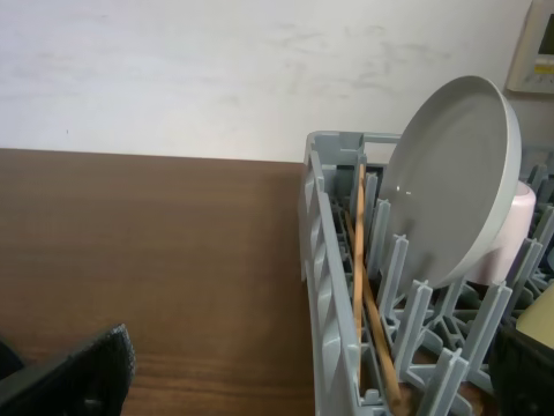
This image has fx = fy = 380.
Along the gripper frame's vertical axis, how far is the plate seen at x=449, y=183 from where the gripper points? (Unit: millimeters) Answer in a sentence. The gripper's vertical error to the plate seen at x=449, y=183, expressed in its own frame, is 43 millimetres down.
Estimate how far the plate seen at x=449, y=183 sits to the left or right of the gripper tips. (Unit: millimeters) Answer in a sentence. The sideways correction needed to align the end effector with the plate seen at x=449, y=183 is 118 millimetres to the right.
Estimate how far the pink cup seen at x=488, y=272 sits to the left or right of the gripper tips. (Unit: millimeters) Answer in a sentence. The sideways correction needed to align the end effector with the pink cup seen at x=488, y=272 is 161 millimetres to the right.
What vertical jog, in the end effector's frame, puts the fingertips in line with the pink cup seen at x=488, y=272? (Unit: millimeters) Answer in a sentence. The up/down move of the end effector in its own frame that lines it up with the pink cup seen at x=488, y=272 is 123 millimetres down.
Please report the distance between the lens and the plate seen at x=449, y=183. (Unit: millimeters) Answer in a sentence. From where the picture was taken, the plate seen at x=449, y=183 is about 320 millimetres away.
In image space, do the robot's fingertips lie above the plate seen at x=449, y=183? No.
